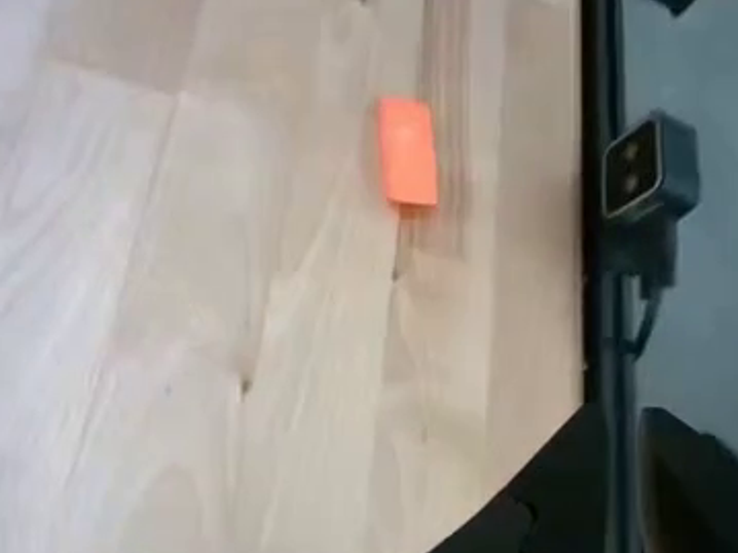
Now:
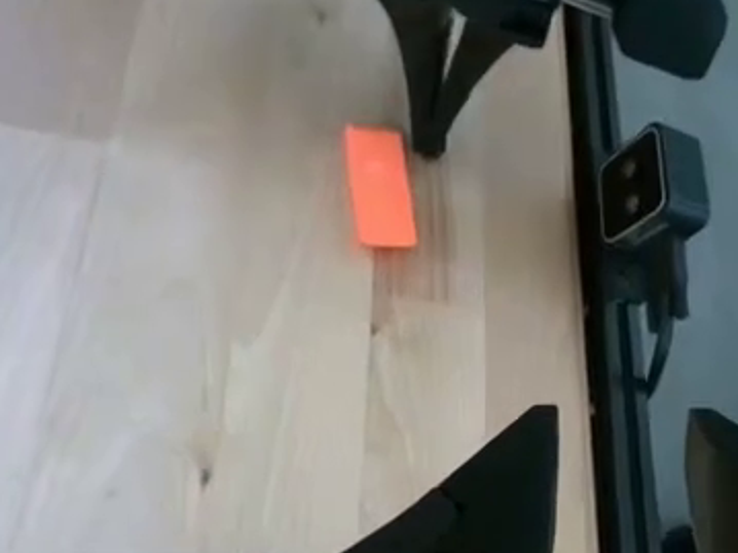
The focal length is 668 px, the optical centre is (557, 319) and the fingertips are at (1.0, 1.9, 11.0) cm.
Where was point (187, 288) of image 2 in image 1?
[238, 223]
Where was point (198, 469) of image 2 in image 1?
[239, 380]
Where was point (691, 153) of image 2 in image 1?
[687, 139]
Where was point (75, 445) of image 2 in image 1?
[140, 347]
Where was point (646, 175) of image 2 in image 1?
[645, 158]
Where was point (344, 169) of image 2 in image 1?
[377, 132]
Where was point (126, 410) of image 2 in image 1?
[182, 322]
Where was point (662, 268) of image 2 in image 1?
[656, 242]
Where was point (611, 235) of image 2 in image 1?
[611, 210]
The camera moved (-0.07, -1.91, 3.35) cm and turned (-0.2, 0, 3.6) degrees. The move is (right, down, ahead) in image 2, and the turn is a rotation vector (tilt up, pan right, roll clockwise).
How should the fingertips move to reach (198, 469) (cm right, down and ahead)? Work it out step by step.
Match in image 1: (239, 380)
Lens distortion: small
With the camera's turn undone = (239, 380) rotated by (0.2, 0, -3.6) degrees = (243, 397)
Parallax in y = 397 - 469 = -72 px
Pixels from centre = 397 - 319 = 78 px
Depth = (focal length · move down - pixels from centre · move ahead) / parallax = (668 · (-1.91) - 78 · 3.35) / (-72) = (-1275.88 - 261.3) / (-72) = -1537.18 / (-72) = 21.3 cm
Right of the camera = (x - centre x) · depth / focal length = (198 - 557) · 21.3 / 668 = -11.4 cm
Down from the camera = (y - centre y) · depth / focal length = (469 - 319) · 21.3 / 668 = 4.8 cm
From the fingertips = (right, down, depth) - fingertips = (-11.4, 4.8, 21.3) - (1.0, 1.9, 11.0) = (-12.4, 2.9, 10.3) cm
Between the fingers? no
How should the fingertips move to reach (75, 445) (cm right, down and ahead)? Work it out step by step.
Match in image 1: (140, 347)
Lens distortion: small
With the camera's turn undone = (140, 347) rotated by (0.2, 0, -3.6) degrees = (143, 371)
Parallax in y = 371 - 445 = -74 px
Pixels from centre = 371 - 319 = 52 px
Depth = (focal length · move down - pixels from centre · move ahead) / parallax = (668 · (-1.91) - 52 · 3.35) / (-74) = (-1275.88 - 174.2) / (-74) = -1450.08 / (-74) = 19.6 cm
Right of the camera ≈ -14.3 cm
Down from the camera ≈ 3.7 cm
From the fingertips = (right, down, depth) - fingertips = (-14.3, 3.7, 19.6) - (1.0, 1.9, 11.0) = (-15.3, 1.8, 8.6) cm
Between the fingers? no
